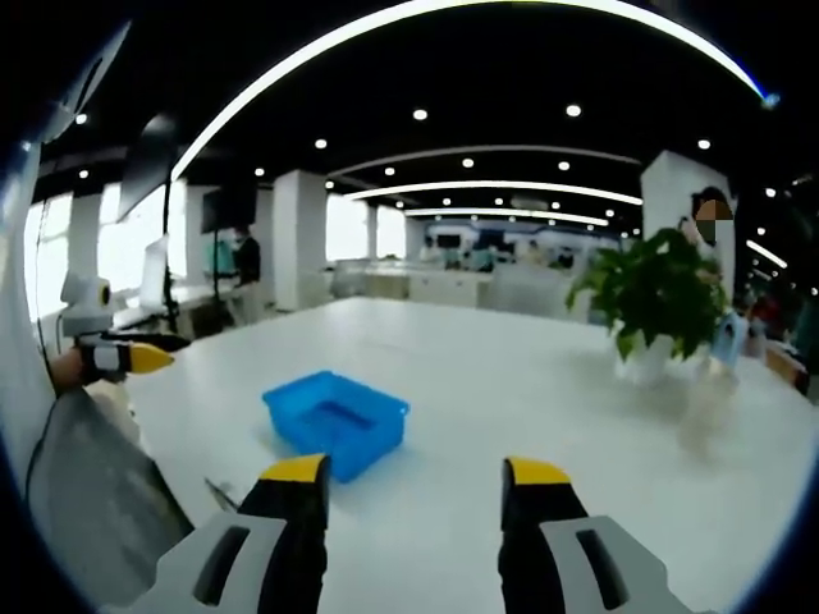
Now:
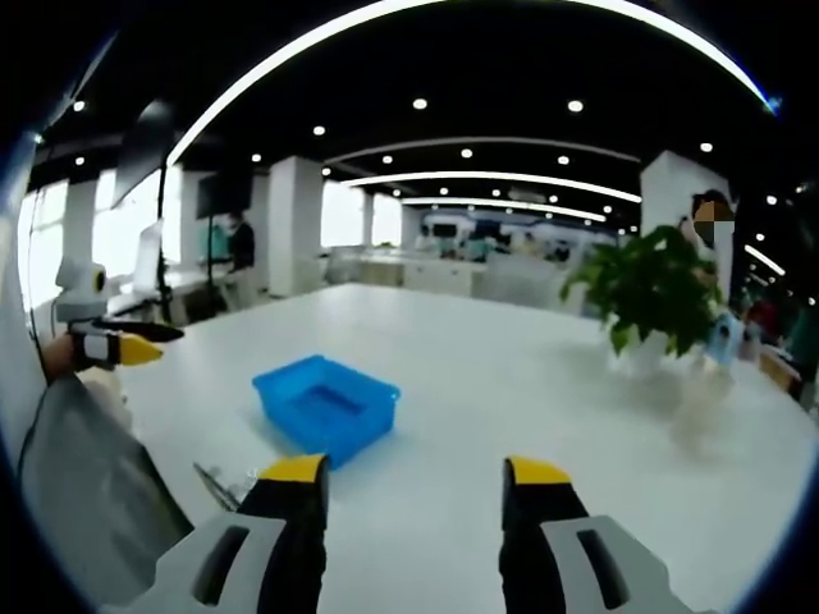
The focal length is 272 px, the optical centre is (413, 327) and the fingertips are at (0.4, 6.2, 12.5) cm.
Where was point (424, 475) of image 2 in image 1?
[432, 487]
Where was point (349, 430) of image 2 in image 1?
[359, 445]
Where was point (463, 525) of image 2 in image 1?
[468, 535]
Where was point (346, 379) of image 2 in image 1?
[354, 394]
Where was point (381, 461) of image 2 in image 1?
[390, 475]
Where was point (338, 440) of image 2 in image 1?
[348, 455]
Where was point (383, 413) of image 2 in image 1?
[392, 428]
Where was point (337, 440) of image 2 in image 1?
[346, 455]
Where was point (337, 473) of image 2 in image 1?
[345, 486]
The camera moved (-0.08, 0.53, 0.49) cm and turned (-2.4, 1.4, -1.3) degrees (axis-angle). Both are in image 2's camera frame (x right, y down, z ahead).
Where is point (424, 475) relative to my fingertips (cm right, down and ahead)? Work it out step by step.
Match in image 1: (432, 487)
Lens distortion: too large to triangulate
Estimated depth ~ 25.5 cm
Right of the camera ~ 1.1 cm
Down from the camera ~ 15.5 cm
Offset = (right, down, depth) - fingertips = (1.1, 15.5, 25.5) - (0.4, 6.2, 12.5) = (0.7, 9.3, 13.0) cm
If I closed now, would that point be between the fingertips? no
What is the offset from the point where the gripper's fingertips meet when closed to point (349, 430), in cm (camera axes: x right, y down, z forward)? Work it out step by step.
Match in image 1: (359, 445)
Lens distortion: small
Without the rotation = (359, 445) rotated by (2.4, -1.4, 1.3) degrees = (351, 431)
Disparity in x = 351 - 349 = 2 px, too small to triangulate
Estimated depth ~ 25.7 cm
Right of the camera ~ -6.4 cm
Down from the camera ~ 10.5 cm
Offset = (right, down, depth) - fingertips = (-6.4, 10.5, 25.7) - (0.4, 6.2, 12.5) = (-6.8, 4.3, 13.2) cm
If I closed now, would that point be between the fingertips? no
